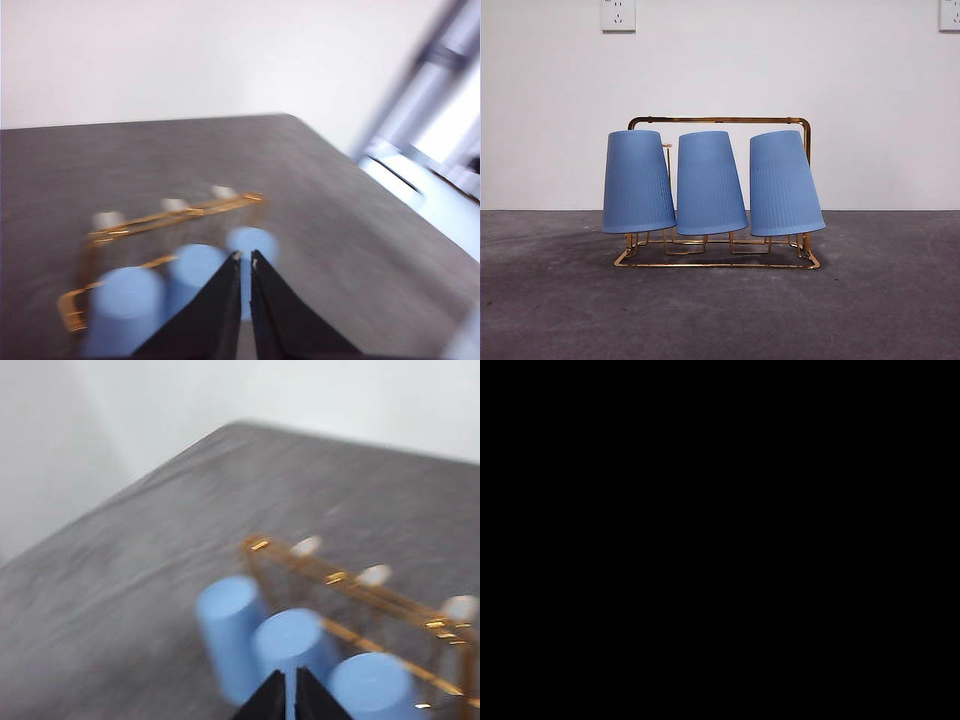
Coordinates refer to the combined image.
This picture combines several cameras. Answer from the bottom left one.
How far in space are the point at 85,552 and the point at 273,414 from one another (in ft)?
1.551

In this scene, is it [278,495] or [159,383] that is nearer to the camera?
[278,495]

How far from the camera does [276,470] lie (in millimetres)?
906

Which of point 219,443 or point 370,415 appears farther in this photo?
point 219,443

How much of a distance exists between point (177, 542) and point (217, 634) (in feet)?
1.252

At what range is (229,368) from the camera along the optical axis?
1052mm

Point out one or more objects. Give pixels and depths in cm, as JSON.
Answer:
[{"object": "cups", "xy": [297, 641], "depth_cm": 38.6}]

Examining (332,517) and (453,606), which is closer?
(453,606)

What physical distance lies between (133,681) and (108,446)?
1.151 m

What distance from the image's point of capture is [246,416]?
1.103 m

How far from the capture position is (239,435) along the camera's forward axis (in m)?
1.061

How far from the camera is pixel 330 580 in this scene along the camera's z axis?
0.395m

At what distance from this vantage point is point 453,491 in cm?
71.3

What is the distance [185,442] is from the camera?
53.14 inches

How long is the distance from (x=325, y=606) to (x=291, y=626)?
21.5cm

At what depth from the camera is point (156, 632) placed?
65.6 cm

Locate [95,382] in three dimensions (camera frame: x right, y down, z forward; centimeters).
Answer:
(-41.7, -45.8, 151.5)

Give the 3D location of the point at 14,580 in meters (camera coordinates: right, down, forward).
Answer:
(-0.367, 0.068, 0.847)
